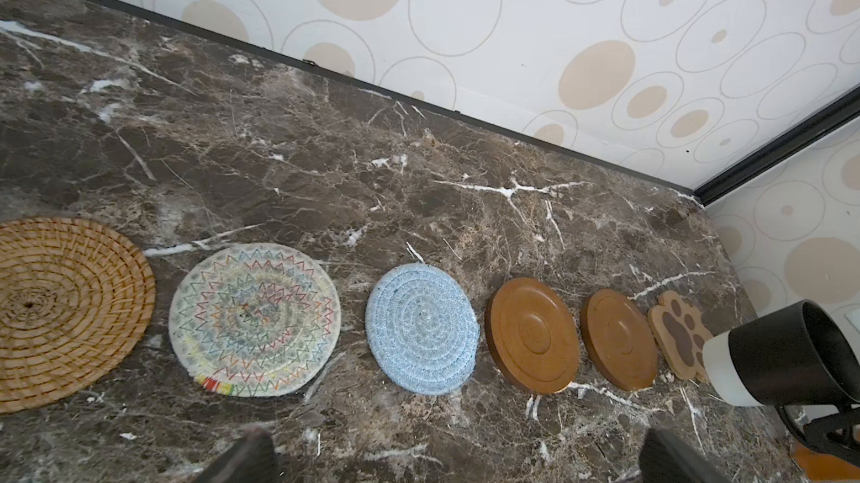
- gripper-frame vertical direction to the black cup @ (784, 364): down
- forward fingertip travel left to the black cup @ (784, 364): 8 inches
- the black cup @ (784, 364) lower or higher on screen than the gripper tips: higher
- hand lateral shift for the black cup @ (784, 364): right by 12 inches
